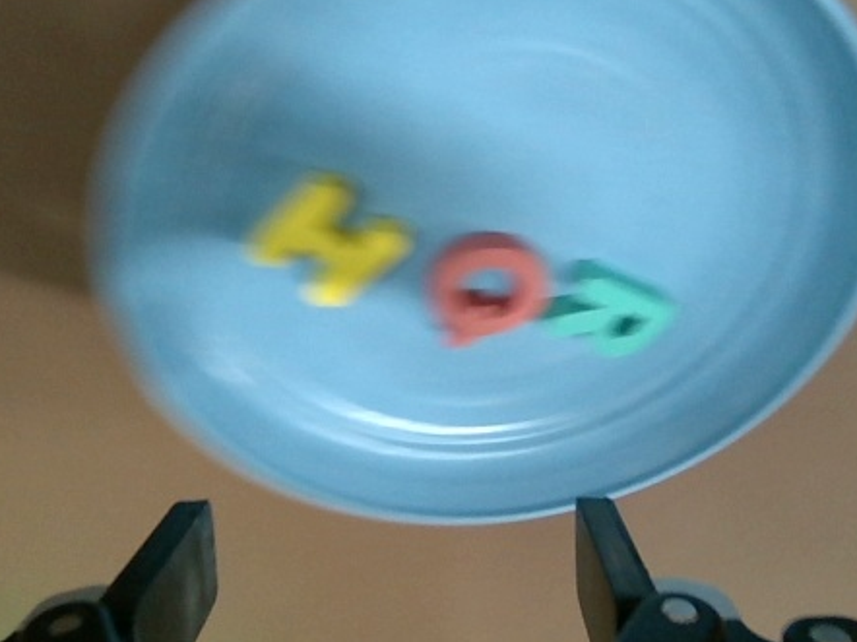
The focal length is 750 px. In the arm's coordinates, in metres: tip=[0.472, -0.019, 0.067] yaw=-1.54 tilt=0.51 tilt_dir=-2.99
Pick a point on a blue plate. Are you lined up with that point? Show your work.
Blue plate: at (580, 66)
Where the gripper would land: (388, 314)
Error right in the picture ≈ 0.049 m
Error up in the picture ≈ 0.074 m
Picture right, in the arm's axes = (cos(yaw), sin(yaw)) = (cos(-1.54), sin(-1.54)) = (0.031, -1.000)
Picture up, in the arm's axes = (-sin(yaw), cos(yaw)) = (1.000, 0.031)
Move = error right × picture right + error up × picture up = 0.049 × (0.031, -1.000) + 0.074 × (1.000, 0.031) = (0.076, -0.047) m
Goal = tip + move = (0.472, -0.019) + (0.076, -0.047) = (0.548, -0.066) m
Length of the move = √(0.076² + (-0.047)²) = 0.089 m
Lined up (within 0.02 m)? 0.089 ≥ 0.02, so no
